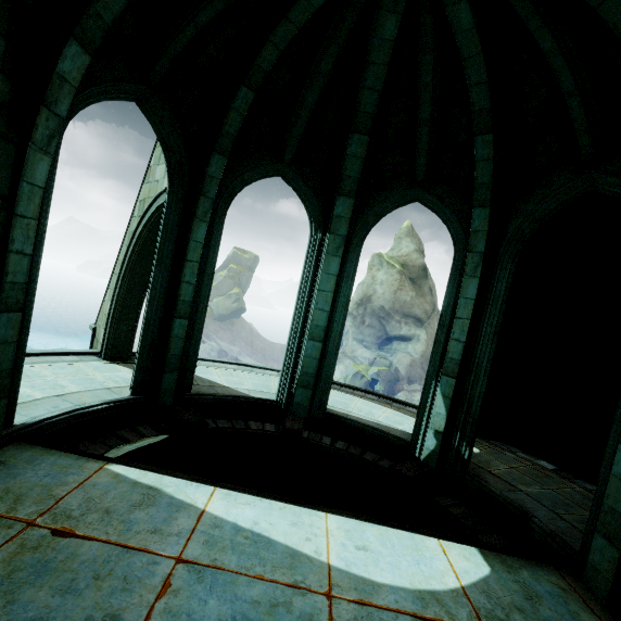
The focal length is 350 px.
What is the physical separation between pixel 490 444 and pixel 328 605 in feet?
25.6

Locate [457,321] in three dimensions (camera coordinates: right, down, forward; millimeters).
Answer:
(3074, 243, 7352)

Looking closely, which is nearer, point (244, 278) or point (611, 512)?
point (611, 512)

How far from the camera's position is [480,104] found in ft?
20.5

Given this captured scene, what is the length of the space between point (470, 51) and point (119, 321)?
978 centimetres

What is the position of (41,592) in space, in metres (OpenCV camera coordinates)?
(-2.31, 2.42, 2.89)

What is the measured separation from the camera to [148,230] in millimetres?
8464

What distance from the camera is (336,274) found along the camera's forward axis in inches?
332

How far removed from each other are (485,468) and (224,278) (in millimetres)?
74317

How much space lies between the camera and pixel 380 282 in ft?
176

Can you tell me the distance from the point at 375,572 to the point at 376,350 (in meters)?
48.0

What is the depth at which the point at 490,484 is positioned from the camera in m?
6.95

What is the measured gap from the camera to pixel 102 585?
307 cm

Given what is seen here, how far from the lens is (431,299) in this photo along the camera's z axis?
52957mm

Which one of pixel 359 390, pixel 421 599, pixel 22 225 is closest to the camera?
pixel 421 599

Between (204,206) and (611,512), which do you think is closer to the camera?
(611,512)

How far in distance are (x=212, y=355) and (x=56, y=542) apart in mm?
54697

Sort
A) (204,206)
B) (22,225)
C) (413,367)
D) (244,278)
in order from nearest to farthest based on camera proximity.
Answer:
(22,225) < (204,206) < (413,367) < (244,278)

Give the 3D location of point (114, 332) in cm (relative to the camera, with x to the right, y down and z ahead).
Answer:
(-542, 62, 946)

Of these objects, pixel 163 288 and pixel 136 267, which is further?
pixel 136 267

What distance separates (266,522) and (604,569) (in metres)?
4.23

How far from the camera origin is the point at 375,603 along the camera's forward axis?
11.7ft

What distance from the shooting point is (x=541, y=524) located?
5675 millimetres
